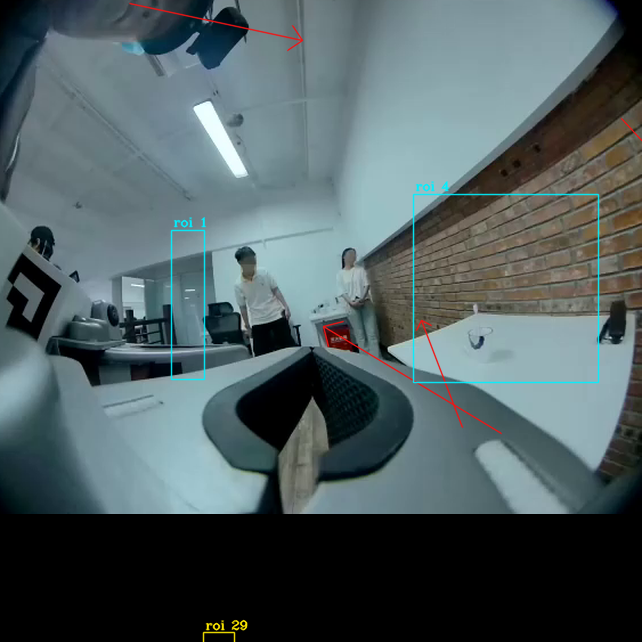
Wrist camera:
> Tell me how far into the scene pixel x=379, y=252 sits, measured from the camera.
about 2.06 m
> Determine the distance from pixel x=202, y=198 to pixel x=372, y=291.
about 3.68 m
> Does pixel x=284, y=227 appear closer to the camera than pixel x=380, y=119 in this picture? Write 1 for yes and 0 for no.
0
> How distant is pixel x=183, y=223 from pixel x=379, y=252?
about 3.67 m
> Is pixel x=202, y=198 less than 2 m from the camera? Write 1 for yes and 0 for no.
0
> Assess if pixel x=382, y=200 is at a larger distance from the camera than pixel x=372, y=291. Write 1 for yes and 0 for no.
0
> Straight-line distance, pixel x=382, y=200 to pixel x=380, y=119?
about 0.67 m
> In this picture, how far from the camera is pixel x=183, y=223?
about 2.90 m
